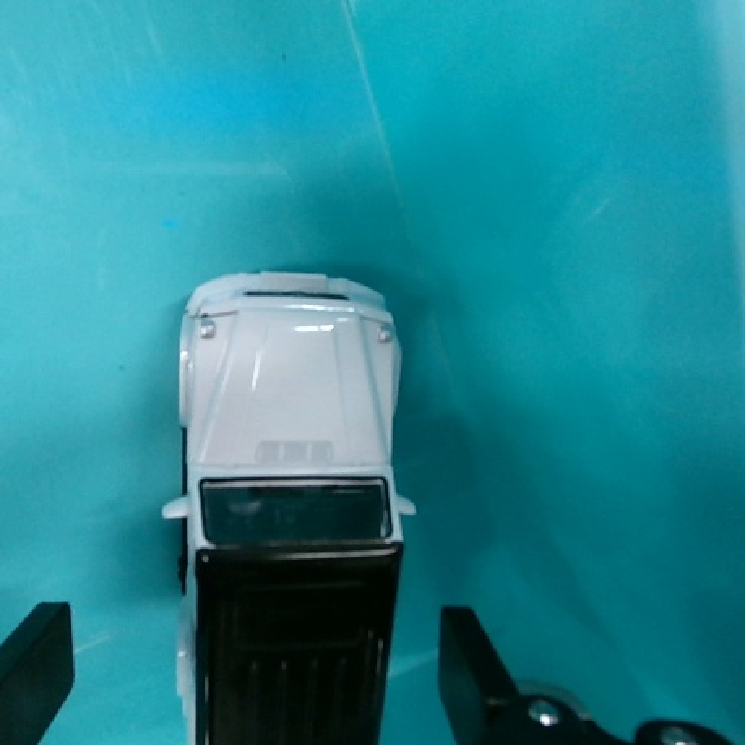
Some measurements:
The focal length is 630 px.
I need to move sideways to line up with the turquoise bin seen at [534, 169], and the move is 2.1 inches right.
